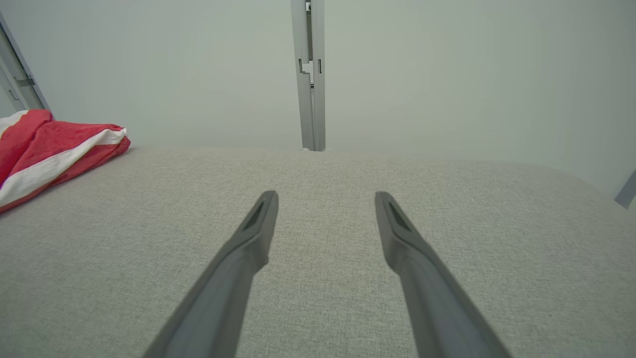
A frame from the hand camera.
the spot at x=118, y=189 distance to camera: 36.2 cm
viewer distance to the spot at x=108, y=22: 68.2 cm
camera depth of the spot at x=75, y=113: 86.2 cm
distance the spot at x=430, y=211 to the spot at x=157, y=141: 92.3 cm
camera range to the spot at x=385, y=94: 66.8 cm
